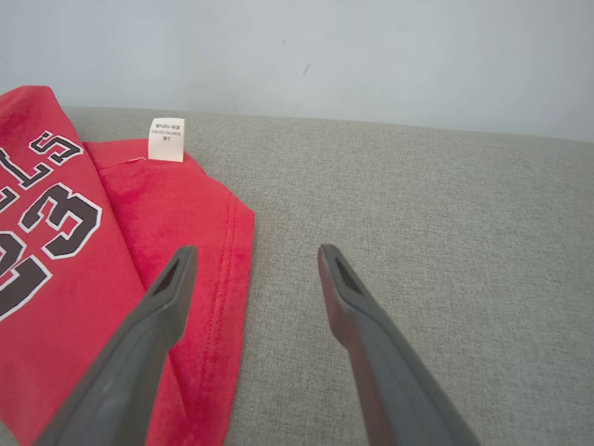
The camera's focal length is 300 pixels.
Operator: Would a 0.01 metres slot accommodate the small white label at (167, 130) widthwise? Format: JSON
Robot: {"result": false}
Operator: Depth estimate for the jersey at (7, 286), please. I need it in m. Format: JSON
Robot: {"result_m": 0.169}
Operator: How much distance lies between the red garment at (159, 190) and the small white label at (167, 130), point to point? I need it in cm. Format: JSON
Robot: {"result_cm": 4.5}
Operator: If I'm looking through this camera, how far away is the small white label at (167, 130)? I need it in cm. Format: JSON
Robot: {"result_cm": 21.1}
